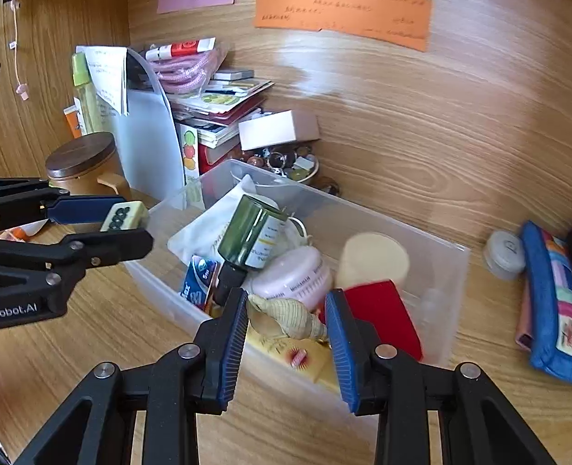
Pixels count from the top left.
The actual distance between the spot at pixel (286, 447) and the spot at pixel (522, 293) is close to 317 mm.
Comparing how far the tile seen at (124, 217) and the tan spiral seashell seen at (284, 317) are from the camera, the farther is the tile.
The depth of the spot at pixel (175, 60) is 283 mm.
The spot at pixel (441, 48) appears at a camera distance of 218 mm.
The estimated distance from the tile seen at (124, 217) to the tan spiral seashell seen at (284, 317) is 116 mm.
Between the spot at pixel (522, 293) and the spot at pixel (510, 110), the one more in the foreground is the spot at pixel (510, 110).
